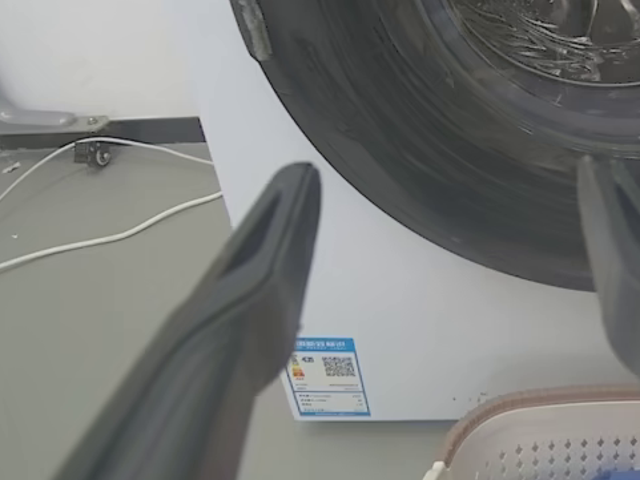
Give me the range from the camera to the spot at (72,285). A rough figure will do. Don't use digits.
One hundred centimetres.

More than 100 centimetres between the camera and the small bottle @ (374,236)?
No small bottle in this image.

Is the spot at (536,420) at less than 40 centimetres from the camera?
No.

What depth does the camera see the white washing machine @ (431,311) at? A rough figure will do. Don't use digits.
Fifty-five centimetres.

